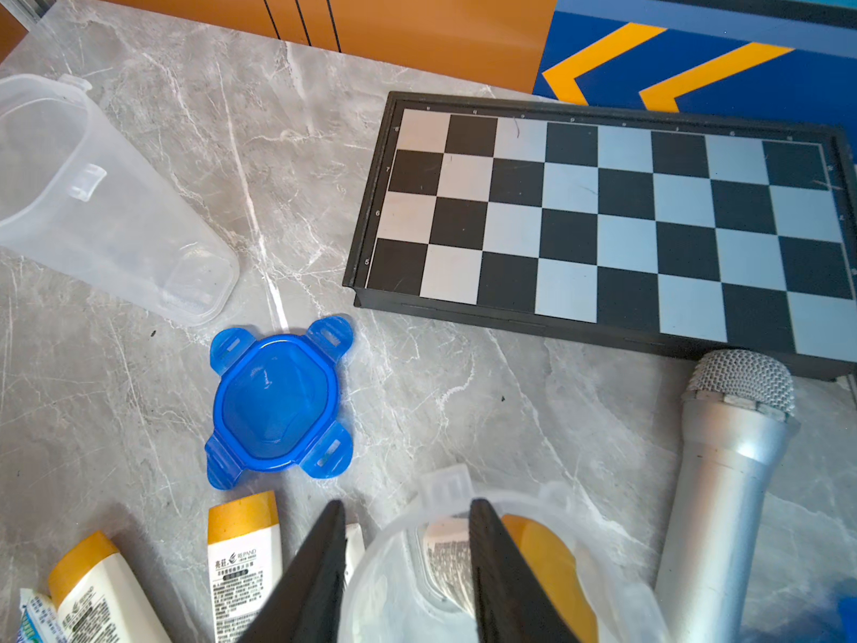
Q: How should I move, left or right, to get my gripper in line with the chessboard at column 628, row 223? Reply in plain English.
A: Relative to my fingers, the chessboard at column 628, row 223 is on my right.
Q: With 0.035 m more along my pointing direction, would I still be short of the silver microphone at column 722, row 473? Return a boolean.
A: True
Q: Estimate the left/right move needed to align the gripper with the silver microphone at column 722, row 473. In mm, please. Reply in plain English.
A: The side-to-side move that centers the gripper on the silver microphone at column 722, row 473 is 163 mm right.
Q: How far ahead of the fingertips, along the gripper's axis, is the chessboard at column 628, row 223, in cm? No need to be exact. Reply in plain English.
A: In the gripper's forward direction, the gap from the tips to the chessboard at column 628, row 223 measures 17 cm.
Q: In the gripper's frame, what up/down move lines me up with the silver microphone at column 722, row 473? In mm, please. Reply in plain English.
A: The gripper's vertical error to the silver microphone at column 722, row 473, expressed in its own frame, is 66 mm down.
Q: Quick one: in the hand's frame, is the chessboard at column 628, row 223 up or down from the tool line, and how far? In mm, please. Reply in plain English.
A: The up/down move of the end effector in its own frame that lines it up with the chessboard at column 628, row 223 is 33 mm up.
